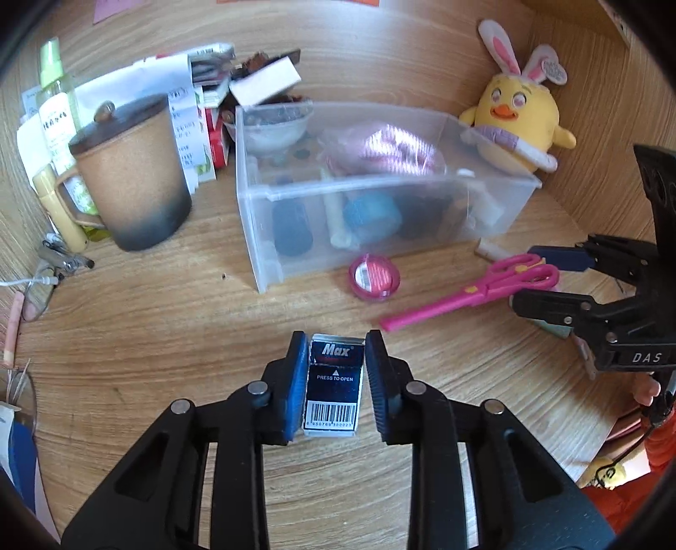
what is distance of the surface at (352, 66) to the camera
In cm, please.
27.9 centimetres
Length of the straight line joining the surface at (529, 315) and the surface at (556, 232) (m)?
0.255 metres
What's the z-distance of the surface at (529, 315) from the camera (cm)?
12.3 centimetres
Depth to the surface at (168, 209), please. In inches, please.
6.8 inches
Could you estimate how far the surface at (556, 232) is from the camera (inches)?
10.5 inches
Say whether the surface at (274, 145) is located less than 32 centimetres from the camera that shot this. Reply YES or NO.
YES
